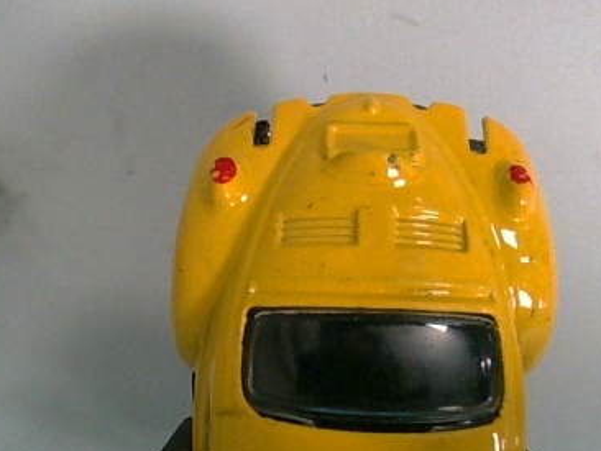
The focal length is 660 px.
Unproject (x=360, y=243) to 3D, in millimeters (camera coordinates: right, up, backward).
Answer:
(6, -2, -70)

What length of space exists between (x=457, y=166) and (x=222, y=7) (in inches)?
2.85

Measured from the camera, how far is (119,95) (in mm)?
136

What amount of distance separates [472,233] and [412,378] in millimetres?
18

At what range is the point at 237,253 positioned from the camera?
0.074m

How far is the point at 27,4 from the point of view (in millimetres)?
131

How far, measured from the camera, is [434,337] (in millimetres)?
67

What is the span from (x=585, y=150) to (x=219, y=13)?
80mm

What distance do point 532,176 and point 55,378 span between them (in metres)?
0.124

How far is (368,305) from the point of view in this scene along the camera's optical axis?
67mm

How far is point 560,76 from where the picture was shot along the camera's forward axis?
137 millimetres

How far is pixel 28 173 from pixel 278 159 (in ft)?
0.275

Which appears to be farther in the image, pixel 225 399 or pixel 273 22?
pixel 273 22

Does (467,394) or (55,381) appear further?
(55,381)

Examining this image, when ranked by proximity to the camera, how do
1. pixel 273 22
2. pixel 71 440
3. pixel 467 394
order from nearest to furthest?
pixel 467 394 → pixel 273 22 → pixel 71 440

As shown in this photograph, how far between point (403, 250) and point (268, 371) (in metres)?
0.019

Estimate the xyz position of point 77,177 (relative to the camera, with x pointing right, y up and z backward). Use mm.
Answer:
(-48, 10, -140)

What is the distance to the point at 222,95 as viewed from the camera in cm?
13.6

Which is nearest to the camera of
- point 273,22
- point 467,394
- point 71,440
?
point 467,394

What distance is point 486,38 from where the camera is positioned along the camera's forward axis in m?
0.135

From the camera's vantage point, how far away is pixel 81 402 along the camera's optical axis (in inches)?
6.20

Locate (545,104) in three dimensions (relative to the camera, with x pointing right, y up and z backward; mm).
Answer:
(50, 24, -139)
